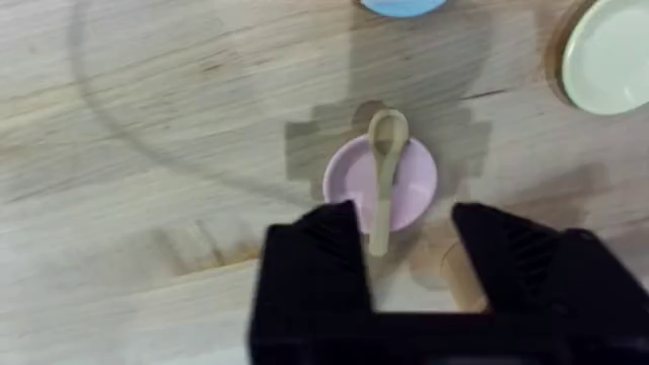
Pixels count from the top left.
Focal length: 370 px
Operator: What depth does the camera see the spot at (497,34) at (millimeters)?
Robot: 226
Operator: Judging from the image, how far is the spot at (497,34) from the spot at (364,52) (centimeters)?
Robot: 8.2
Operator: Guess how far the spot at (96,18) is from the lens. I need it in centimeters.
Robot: 20.9
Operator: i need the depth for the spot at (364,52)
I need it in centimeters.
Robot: 22.6
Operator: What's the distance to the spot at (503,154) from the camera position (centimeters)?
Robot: 26.4
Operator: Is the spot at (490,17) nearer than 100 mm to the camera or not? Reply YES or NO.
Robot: NO
